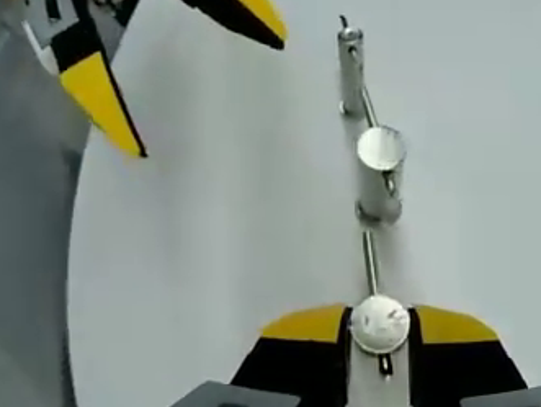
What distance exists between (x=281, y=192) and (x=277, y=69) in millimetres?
99

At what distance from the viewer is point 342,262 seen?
0.177 meters

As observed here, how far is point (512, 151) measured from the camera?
172mm

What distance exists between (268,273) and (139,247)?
88 millimetres

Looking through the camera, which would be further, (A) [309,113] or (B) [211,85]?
(B) [211,85]

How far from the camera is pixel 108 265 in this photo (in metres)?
0.213

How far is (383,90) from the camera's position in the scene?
21.2cm

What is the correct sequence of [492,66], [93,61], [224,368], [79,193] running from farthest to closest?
[79,193] > [492,66] > [224,368] > [93,61]

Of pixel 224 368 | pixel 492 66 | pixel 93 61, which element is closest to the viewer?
pixel 93 61

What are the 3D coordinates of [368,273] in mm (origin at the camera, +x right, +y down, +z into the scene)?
(48, 37, 169)

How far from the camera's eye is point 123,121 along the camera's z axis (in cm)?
12.4

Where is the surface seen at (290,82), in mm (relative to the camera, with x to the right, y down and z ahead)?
(12, -84, 233)

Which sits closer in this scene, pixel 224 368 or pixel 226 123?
pixel 224 368

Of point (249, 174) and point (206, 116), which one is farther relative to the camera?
point (206, 116)

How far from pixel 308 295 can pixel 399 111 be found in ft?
0.412

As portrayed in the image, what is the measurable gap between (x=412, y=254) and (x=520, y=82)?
0.153 metres

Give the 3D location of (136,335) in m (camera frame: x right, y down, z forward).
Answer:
(-0.086, 0.080, 0.190)

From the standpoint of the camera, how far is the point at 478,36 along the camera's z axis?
21.2 cm

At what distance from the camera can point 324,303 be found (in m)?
0.171

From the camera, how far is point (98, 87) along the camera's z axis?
121mm

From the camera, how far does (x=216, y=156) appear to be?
22.3 centimetres

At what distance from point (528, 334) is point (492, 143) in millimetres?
118

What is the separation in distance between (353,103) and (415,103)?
44 mm
